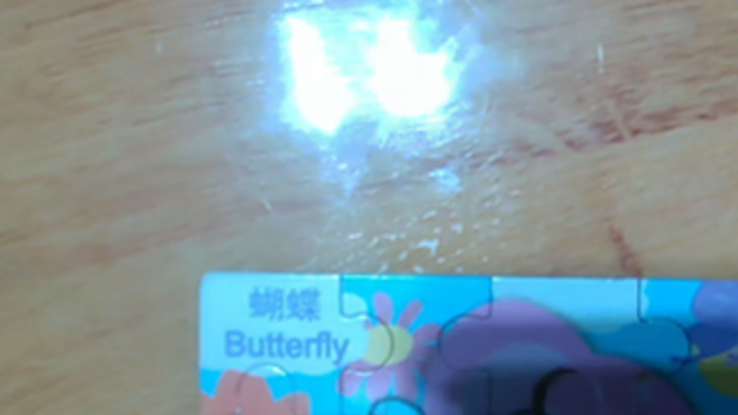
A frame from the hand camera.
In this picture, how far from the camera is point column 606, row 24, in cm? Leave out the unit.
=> 21.4
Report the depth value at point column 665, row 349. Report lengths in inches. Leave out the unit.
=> 8.3
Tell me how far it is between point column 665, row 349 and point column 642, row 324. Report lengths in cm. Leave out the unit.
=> 0.7
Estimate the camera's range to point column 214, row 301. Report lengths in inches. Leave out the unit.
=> 8.5
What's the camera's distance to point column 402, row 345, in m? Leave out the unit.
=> 0.214
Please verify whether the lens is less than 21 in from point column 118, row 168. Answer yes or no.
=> yes
